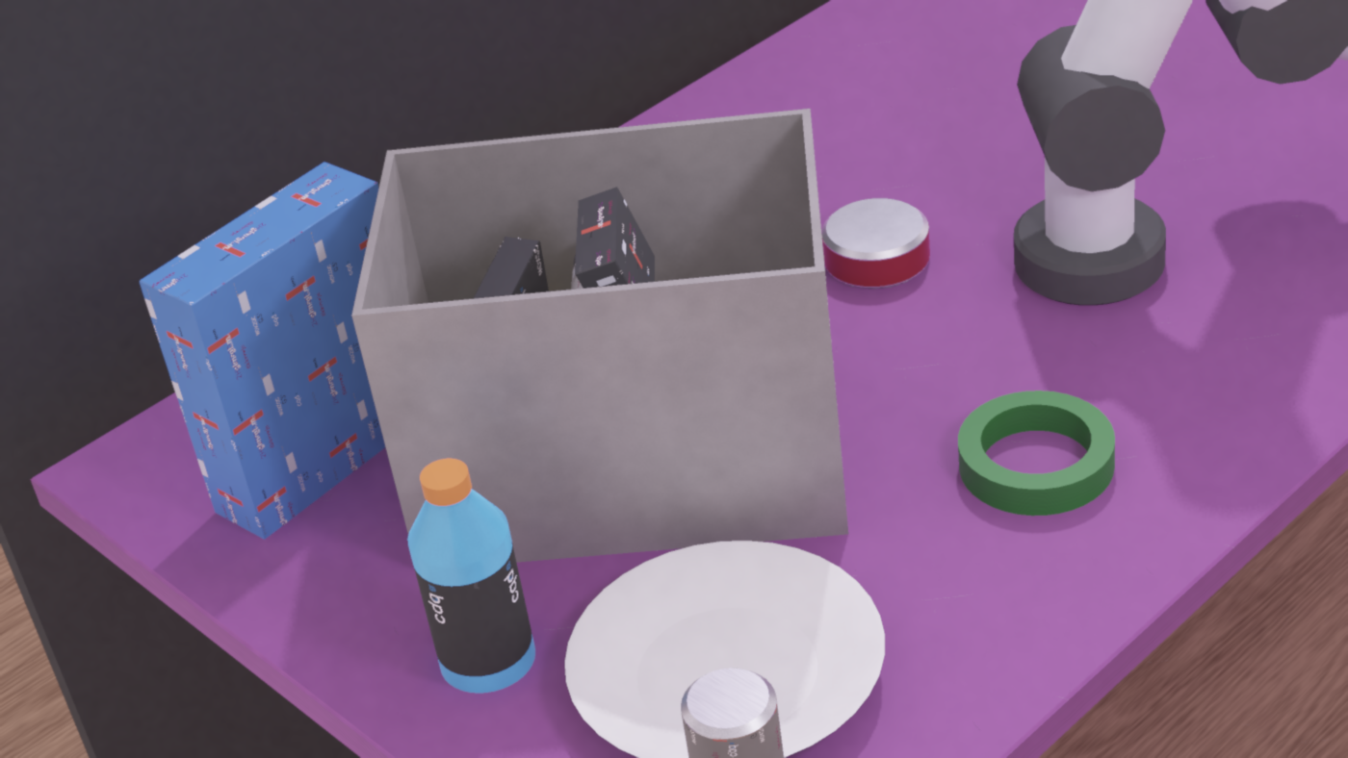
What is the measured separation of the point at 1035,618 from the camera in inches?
54.40

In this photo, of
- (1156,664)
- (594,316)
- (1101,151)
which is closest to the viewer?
(594,316)

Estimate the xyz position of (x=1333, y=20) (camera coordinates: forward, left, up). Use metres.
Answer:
(1.594, -0.491, 0.267)

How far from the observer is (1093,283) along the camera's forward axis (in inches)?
63.91

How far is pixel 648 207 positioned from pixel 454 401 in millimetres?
232

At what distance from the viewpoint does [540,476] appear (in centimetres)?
143.7

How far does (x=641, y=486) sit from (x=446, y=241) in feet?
0.825

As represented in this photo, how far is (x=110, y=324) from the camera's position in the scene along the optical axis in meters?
1.721

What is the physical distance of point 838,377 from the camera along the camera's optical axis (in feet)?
5.272

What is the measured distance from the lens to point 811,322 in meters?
1.358

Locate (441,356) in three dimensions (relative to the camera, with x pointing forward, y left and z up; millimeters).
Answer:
(1376, 149, 15)

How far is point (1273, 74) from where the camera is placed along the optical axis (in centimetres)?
161.8

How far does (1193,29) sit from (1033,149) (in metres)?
0.246

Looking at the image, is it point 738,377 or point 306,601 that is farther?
point 306,601

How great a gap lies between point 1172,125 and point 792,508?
59.6cm

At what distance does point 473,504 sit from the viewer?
132.4cm

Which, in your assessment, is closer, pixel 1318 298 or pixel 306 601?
pixel 306 601
